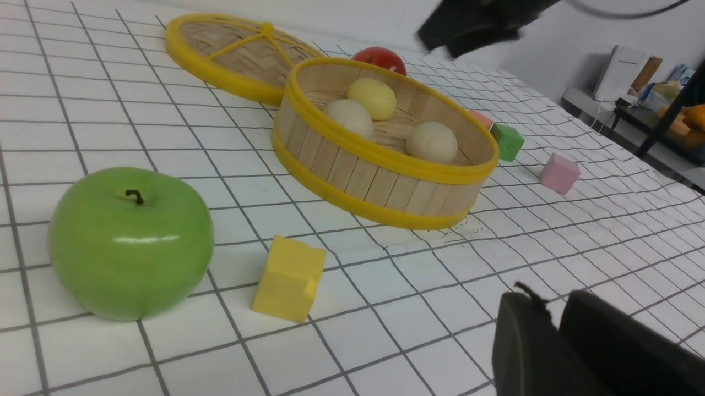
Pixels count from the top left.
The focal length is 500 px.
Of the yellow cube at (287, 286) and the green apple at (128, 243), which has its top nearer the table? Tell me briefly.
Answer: The one that's less tall is the yellow cube.
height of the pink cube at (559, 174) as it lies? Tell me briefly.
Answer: The pink cube at (559, 174) rises 38 millimeters from the table.
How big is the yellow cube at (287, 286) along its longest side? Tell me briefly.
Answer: At its longest, the yellow cube at (287, 286) measures roughly 48 millimeters.
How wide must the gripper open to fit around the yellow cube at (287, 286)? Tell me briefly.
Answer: The breadth of the yellow cube at (287, 286) is about 34 millimeters.
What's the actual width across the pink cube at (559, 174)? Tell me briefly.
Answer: The real-world width of the pink cube at (559, 174) is close to 40 millimeters.
